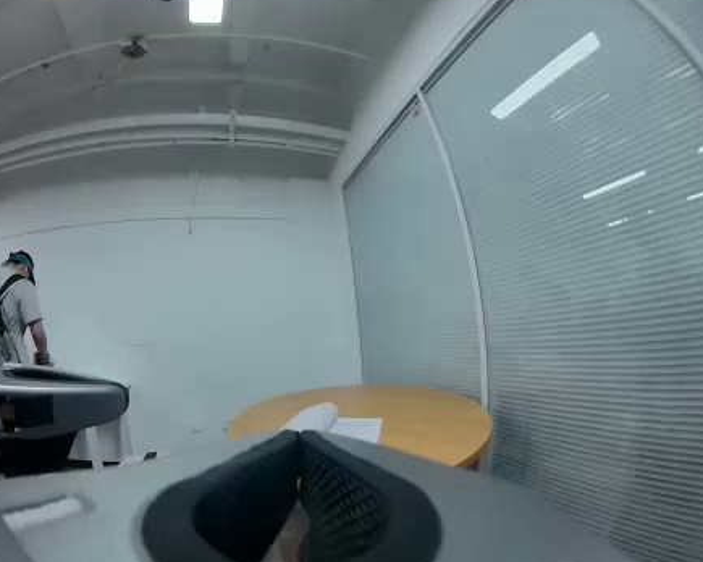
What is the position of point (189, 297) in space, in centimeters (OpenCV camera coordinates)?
(-132.1, 11.0, 173.8)

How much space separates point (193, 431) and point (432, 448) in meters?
1.907

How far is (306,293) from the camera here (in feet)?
7.115

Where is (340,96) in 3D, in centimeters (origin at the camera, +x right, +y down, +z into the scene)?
(-3.9, -186.3, 224.1)

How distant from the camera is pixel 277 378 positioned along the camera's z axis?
187.3 centimetres

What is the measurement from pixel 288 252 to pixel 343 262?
510 millimetres

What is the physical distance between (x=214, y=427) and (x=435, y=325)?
6.000 ft

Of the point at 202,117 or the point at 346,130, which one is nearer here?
the point at 202,117

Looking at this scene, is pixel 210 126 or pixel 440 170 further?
pixel 210 126

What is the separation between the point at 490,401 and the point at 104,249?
9.550 ft

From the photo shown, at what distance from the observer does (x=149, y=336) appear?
1512mm

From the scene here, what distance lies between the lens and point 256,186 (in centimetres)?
226.2

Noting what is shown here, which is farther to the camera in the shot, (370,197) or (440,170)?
(370,197)

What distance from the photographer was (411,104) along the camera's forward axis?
4.665 ft

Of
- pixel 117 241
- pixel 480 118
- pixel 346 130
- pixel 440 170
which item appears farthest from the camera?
pixel 346 130

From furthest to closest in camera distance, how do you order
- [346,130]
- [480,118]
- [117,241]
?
[346,130]
[117,241]
[480,118]

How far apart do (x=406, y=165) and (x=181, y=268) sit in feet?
6.168

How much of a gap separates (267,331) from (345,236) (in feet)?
3.581

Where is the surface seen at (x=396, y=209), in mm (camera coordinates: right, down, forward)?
(300, -469, 1625)

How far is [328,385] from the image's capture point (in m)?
2.024

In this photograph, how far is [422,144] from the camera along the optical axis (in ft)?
4.553

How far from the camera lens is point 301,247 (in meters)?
2.268

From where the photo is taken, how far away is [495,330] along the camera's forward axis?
3.280 feet
